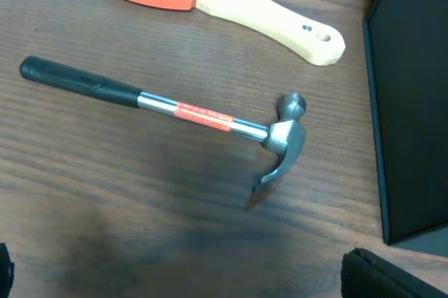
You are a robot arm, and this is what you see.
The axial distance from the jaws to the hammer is 10.7 cm.
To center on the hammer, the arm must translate right.
